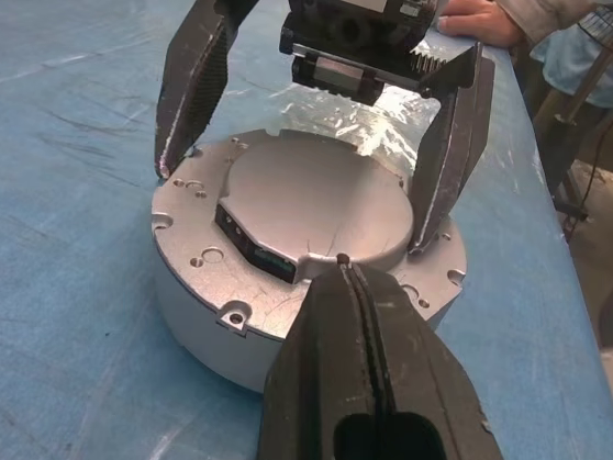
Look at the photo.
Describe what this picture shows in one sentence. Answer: Dark gripper fingers surround a round, silver metal device with a raised cap, which sits on a blue surface while someone's hand rests in the background.
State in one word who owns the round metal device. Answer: Unknown
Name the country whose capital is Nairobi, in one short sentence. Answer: Nairobi is the capital of Kenya.
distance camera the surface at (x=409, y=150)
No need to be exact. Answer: Depth: 0.25m.
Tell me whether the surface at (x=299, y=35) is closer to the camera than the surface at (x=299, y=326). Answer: No.
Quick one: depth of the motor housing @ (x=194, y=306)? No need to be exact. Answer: It's 0.10m away.
